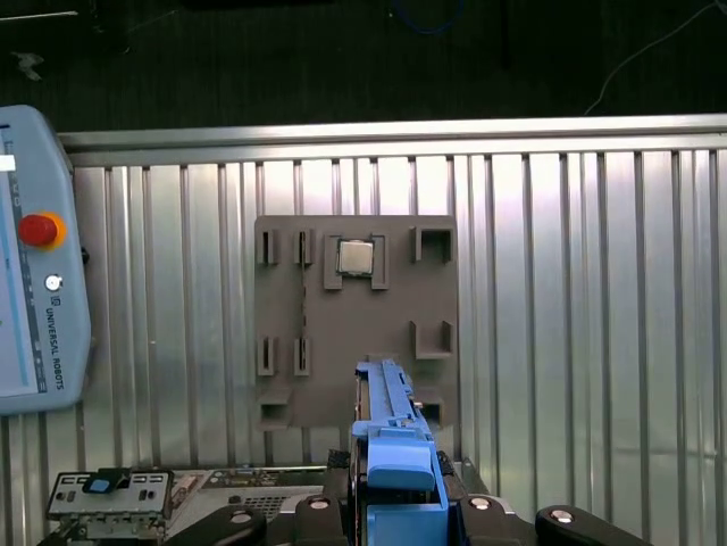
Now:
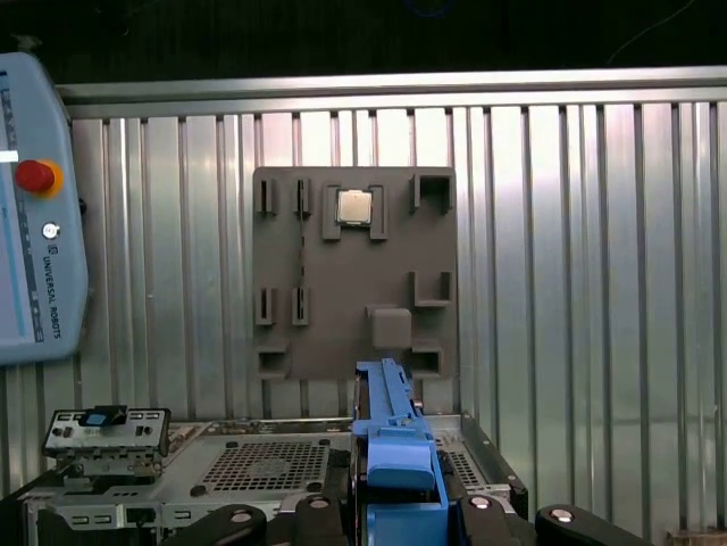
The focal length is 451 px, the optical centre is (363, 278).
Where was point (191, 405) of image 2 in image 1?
[193, 451]
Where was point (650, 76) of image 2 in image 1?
[650, 124]
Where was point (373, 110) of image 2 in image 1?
[374, 158]
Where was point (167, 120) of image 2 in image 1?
[169, 167]
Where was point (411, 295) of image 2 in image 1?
[412, 347]
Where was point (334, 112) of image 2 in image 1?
[335, 159]
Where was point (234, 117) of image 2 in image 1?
[236, 165]
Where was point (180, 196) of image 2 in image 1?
[181, 244]
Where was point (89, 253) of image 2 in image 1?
[91, 300]
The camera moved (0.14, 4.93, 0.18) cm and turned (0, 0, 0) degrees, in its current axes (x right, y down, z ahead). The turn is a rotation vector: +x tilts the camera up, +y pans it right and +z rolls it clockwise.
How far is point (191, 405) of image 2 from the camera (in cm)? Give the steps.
In image 1: (193, 451)
Lens distortion: small
Without the rotation = (193, 451) rotated by (0, 0, 0) degrees = (193, 451)
Disparity in y = 451 − 405 = 46 px
Pixels from centre = 451 − 278 = 173 px
Depth = (focal length × move down − pixels from centre × move ahead) ÷ disparity = (451 × 4.93 − 173 × 0.18) ÷ 46 = (2223.43 − 31.14) ÷ 46 = 2192.29 ÷ 46 = 47.7 cm
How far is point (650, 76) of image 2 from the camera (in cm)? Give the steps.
In image 1: (650, 124)
Lens distortion: small
Without the rotation = (650, 124) rotated by (0, 0, 0) degrees = (650, 124)
Disparity in y = 124 − 76 = 48 px
Pixels from centre = 124 − 278 = -154 px
Depth = (focal length × move down − pixels from centre × move ahead) ÷ disparity = (451 × 4.93 − (-154) × 0.18) ÷ 48 = (2223.43 − (-27.72)) ÷ 48 = 2251.15 ÷ 48 = 46.9 cm
